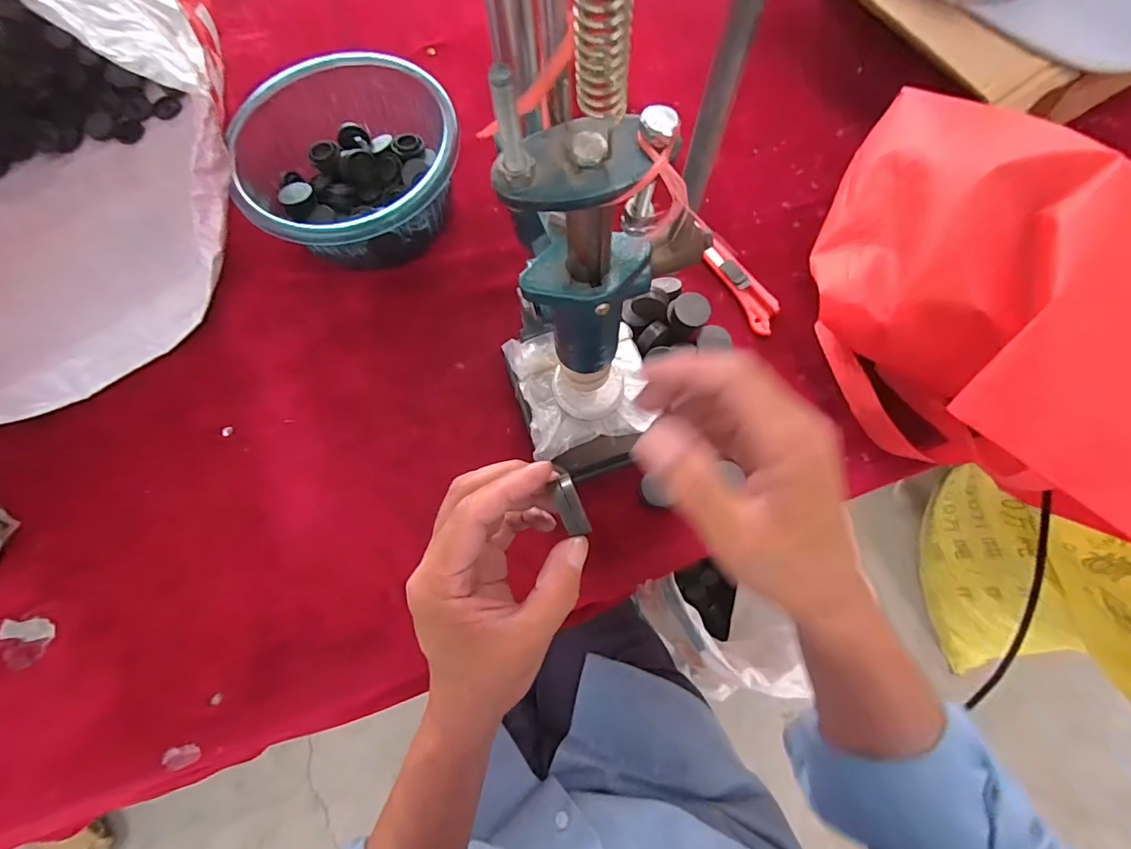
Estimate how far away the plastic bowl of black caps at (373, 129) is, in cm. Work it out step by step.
Edge pixels: (227, 147), (458, 147)
Real span: about 23.3 cm
Span in pixels = 458 - 227 = 231 px
Focal length: about 480 px
Distance from the camera = focal length * real span / span in pixels = 480 * 23.3 / 231 = 48.4 cm
